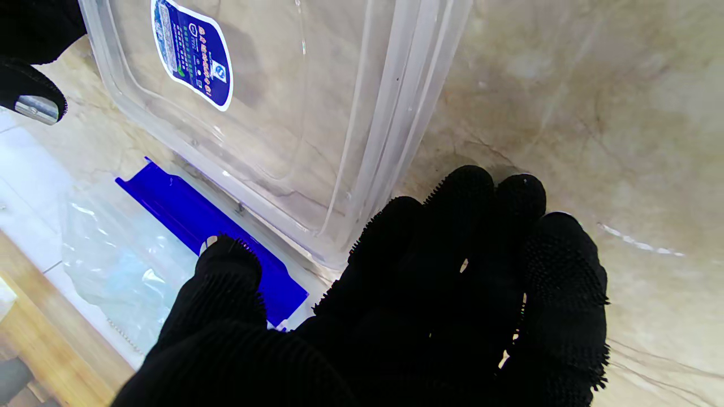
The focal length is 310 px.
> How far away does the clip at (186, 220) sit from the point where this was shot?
20 cm.
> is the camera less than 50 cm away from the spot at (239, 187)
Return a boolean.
True
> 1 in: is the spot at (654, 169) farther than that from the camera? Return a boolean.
True
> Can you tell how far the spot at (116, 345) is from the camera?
It's 45 cm away.
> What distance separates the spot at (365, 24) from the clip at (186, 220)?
The distance is about 17 cm.
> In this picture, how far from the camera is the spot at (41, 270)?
Somewhere near 48 cm.
